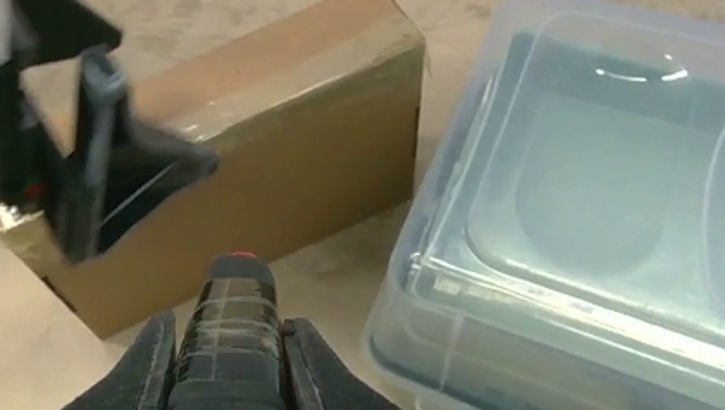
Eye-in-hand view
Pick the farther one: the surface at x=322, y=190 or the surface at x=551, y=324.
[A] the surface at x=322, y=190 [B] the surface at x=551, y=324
A

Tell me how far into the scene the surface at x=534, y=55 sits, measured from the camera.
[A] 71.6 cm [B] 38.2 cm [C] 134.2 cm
B

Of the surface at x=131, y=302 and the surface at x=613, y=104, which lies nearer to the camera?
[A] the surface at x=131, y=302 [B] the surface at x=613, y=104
B

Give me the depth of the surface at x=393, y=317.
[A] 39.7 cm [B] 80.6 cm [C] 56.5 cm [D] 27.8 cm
A

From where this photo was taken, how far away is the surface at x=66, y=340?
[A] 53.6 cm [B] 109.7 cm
A

